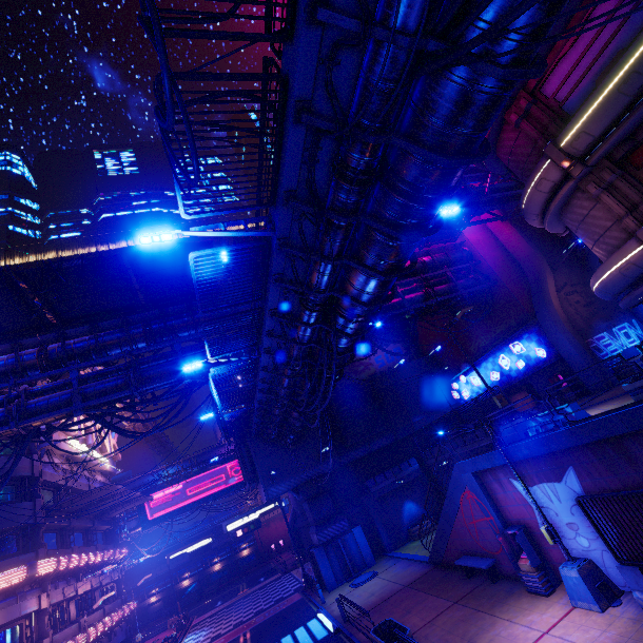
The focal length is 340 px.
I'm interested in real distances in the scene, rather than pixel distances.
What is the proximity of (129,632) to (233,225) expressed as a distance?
1613 inches

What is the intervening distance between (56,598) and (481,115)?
33.0 meters

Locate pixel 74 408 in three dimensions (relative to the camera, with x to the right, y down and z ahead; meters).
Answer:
(-11.84, 4.16, 16.01)

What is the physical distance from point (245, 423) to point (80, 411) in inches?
430

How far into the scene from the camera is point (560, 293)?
941 inches

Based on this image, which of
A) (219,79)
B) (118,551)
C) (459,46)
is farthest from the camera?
(118,551)

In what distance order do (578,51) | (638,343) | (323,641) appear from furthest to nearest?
(638,343) → (323,641) → (578,51)

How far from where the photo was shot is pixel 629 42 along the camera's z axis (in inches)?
457

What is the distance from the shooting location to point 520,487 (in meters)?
12.7

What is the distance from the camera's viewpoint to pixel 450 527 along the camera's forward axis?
55.7 ft

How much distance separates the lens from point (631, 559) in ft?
31.7

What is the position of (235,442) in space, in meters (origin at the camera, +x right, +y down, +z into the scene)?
(-7.18, 10.07, 28.02)

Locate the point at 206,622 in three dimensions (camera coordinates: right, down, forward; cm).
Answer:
(-1185, 3088, 3424)

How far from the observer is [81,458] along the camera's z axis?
1135 inches

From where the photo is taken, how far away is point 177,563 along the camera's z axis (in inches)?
2207

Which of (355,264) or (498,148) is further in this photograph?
(498,148)

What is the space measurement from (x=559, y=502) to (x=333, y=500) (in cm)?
2078

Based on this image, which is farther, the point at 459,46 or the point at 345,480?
the point at 345,480

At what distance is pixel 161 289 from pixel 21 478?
16.5 meters

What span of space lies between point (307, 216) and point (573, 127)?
11406mm

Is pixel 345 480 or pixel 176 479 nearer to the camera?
pixel 345 480

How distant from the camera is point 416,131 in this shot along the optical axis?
6500 millimetres

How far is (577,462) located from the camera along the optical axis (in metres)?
10.4
